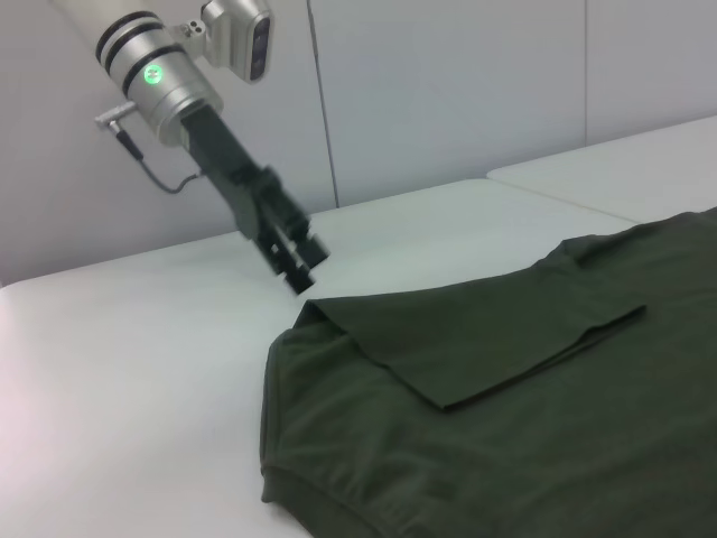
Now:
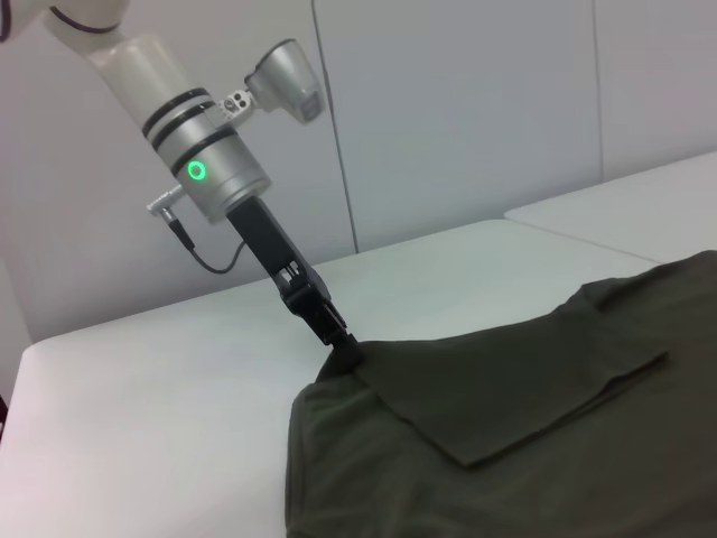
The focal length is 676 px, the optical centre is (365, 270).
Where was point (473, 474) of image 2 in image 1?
[449, 415]
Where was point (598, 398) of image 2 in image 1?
[575, 347]
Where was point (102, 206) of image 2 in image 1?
[76, 148]
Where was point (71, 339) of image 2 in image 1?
[42, 283]
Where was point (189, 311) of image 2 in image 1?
[165, 258]
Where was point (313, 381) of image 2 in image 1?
[290, 327]
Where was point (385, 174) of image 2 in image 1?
[369, 128]
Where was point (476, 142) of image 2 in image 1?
[461, 100]
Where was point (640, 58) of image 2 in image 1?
[628, 21]
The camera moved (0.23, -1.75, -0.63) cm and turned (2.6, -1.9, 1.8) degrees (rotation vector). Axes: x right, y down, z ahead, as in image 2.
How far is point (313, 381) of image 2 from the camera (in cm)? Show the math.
Match in image 1: (290, 327)
Lens distortion: small
Corrected for the turn = (290, 327) rotated by (-2.6, 1.9, -1.8) degrees = (315, 360)
Disparity in y = 360 - 381 = -21 px
Pixels from centre = 360 - 270 = 90 px
Depth = (focal length * move down - pixels from centre * move ahead) / disparity = (676 * (-1.75) - 90 * (-0.63)) / (-21) = (-1183 - (-56.7)) / (-21) = -1126.3 / (-21) = 53.6 cm
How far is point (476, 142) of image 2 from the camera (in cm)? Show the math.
Match in image 1: (461, 100)
Lens distortion: small
Corrected for the turn = (461, 100) rotated by (-2.6, 1.9, -1.8) degrees = (478, 128)
Disparity in y = 128 - 142 = -14 px
Pixels from centre = 128 - 270 = -142 px
Depth = (focal length * move down - pixels from centre * move ahead) / disparity = (676 * (-1.75) - (-142) * (-0.63)) / (-14) = (-1183 - 89.46) / (-14) = -1272.46 / (-14) = 90.9 cm
